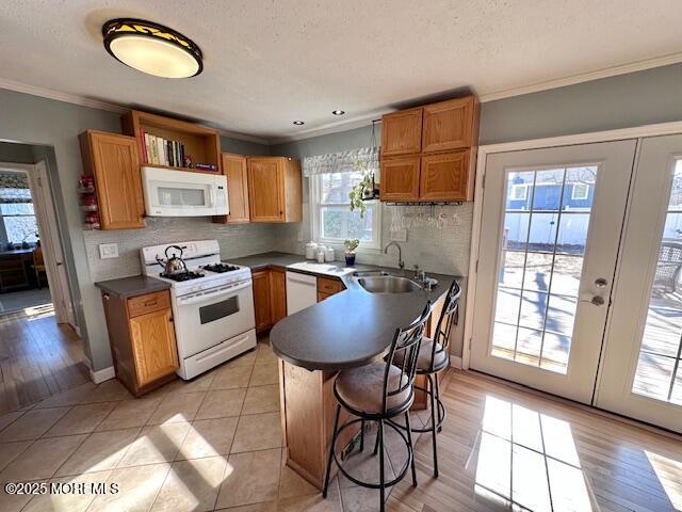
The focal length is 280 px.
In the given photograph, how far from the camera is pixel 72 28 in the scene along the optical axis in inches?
53.4

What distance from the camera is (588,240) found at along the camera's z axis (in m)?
2.02

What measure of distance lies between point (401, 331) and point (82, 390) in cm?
292

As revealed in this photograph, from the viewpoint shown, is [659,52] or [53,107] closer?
[659,52]

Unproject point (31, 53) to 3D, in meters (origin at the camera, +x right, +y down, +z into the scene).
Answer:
(-1.74, -1.13, 1.58)

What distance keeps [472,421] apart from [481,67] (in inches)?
94.2

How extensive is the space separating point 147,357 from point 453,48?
3.06 meters

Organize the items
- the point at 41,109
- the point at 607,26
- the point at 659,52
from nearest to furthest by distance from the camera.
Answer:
1. the point at 607,26
2. the point at 659,52
3. the point at 41,109

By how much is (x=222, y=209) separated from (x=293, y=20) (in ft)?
6.77

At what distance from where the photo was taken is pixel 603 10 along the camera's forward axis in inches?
49.7

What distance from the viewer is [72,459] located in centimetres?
177

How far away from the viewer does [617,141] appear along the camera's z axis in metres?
1.86

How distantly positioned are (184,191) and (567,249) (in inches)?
130

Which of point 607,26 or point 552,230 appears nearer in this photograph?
point 607,26

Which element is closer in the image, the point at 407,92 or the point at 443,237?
the point at 407,92

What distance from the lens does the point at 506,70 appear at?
1836 millimetres

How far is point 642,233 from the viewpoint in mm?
1849

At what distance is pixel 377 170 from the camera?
9.53 feet

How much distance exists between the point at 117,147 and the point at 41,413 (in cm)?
215

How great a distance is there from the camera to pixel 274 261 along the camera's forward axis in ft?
11.0

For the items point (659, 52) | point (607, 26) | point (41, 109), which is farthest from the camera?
point (41, 109)

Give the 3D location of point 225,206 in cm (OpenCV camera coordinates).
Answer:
(-124, -53, 303)

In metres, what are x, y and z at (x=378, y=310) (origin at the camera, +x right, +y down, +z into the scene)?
(0.23, 0.34, 1.73)
